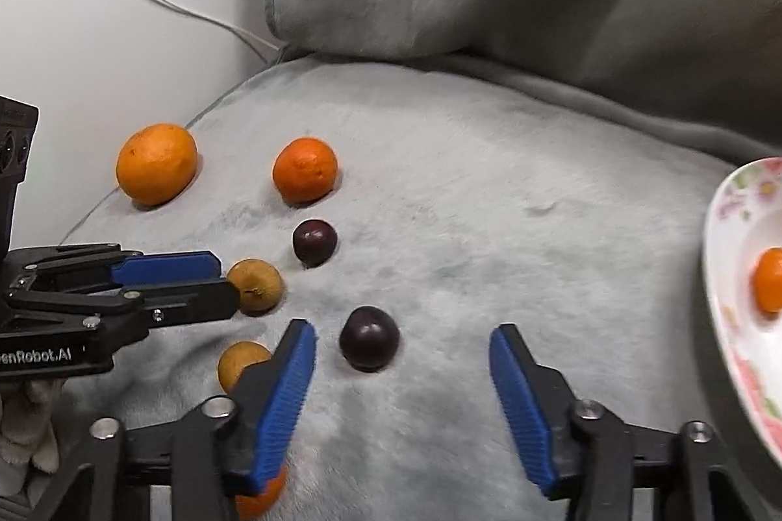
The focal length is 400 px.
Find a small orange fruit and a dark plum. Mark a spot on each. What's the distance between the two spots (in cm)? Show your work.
Small orange fruit: at (306, 166), depth ~ 22.1 cm
Dark plum: at (368, 342), depth ~ 15.0 cm
Gap in the image plane ~ 8.9 cm
Depth gap = 22.1 - 15.0 = 7.1 cm
Total distance = sqrt(gap in the image plane**2 + depth gap**2) = sqrt(8.9**2 + 7.1**2) = 11.4 cm
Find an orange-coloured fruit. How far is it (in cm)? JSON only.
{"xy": [155, 166], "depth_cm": 25.4}
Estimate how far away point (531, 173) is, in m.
0.211
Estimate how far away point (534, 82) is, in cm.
26.3
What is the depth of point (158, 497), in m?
0.122
